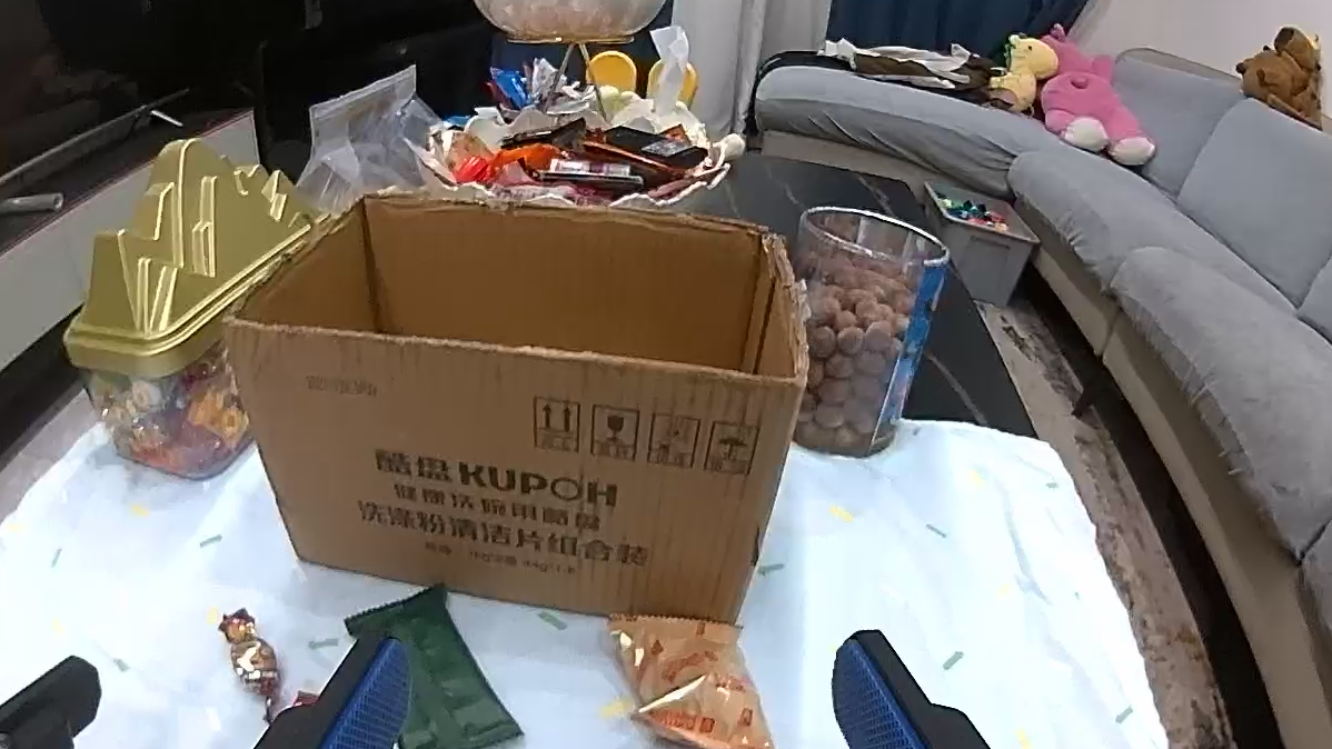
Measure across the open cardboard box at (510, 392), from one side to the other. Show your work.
True span ≈ 20.4 cm
Edge pixels: (490, 598), (530, 205)
Span in the image = √((530 - 490)² + (598 - 205)²) = 395 px
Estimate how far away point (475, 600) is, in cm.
33.2
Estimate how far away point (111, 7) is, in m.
1.076
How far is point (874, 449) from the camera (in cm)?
43.4
